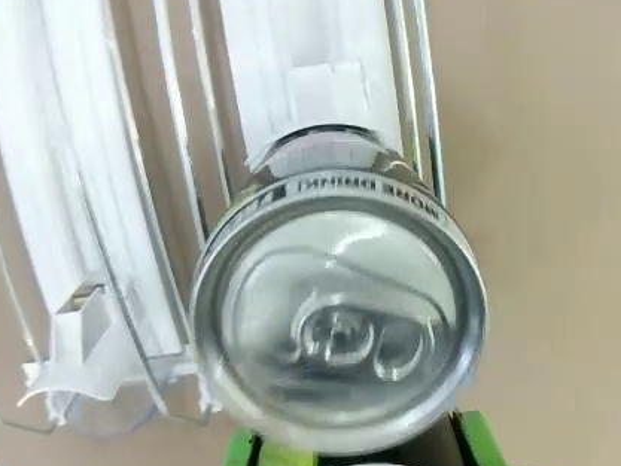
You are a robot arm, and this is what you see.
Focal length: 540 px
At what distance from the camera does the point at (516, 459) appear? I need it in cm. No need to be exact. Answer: 28 cm
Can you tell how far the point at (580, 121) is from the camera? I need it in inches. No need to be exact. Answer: 9 in
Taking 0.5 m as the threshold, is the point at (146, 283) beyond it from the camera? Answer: nope
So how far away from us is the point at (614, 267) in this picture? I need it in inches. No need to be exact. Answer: 10 in
